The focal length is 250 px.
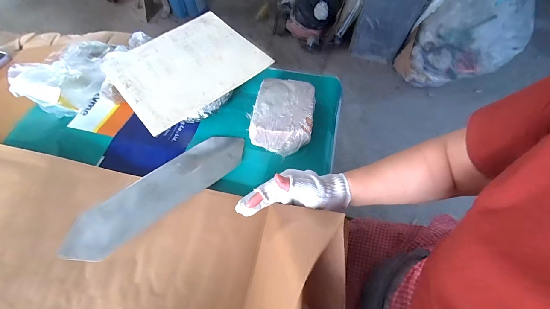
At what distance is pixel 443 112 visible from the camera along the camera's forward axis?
53.38 inches

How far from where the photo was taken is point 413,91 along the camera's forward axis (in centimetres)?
140.3

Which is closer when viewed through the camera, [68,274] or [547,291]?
[547,291]

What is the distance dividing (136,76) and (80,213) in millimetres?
272

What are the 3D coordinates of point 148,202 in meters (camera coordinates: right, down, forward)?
(-0.221, 0.084, 0.431)

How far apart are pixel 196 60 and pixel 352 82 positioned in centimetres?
113.4

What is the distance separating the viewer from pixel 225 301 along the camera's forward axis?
36.1cm

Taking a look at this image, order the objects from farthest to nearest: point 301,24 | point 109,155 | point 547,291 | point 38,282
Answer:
point 301,24
point 109,155
point 38,282
point 547,291

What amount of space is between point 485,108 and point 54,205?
0.65m

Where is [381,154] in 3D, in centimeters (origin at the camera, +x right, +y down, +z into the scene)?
(53.8, -0.1, 124.1)

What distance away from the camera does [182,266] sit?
0.38m

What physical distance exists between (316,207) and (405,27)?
1369 millimetres

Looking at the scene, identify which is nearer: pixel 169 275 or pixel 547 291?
pixel 547 291

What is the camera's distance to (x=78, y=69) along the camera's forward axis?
1.695 ft

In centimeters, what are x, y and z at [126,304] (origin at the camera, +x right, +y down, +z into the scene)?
(-21.6, 21.8, 35.7)

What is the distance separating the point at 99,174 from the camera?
0.45 metres

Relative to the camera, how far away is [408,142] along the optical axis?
128.7cm

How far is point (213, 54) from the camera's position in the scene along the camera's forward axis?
53.4 centimetres

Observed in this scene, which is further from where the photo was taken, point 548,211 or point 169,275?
point 169,275

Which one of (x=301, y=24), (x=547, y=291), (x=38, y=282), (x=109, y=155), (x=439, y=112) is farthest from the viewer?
(x=301, y=24)

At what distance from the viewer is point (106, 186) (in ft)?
1.46

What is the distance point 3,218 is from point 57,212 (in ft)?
0.25

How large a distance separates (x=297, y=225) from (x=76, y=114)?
1.802 feet
